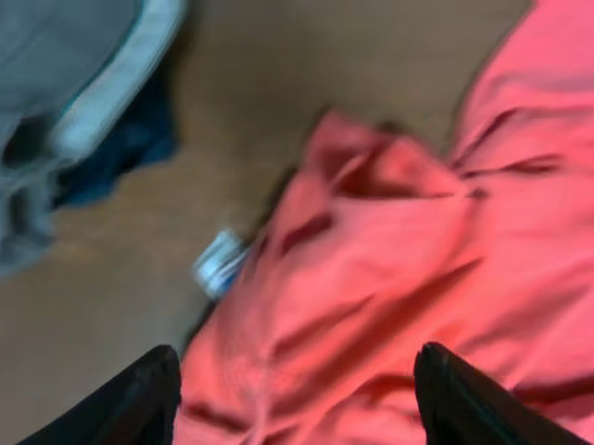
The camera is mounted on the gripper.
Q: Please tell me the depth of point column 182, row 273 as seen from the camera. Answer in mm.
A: 276
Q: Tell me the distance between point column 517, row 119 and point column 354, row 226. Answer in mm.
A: 160
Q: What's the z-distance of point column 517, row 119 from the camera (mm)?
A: 304
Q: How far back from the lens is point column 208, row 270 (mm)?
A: 277
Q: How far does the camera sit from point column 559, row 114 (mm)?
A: 307
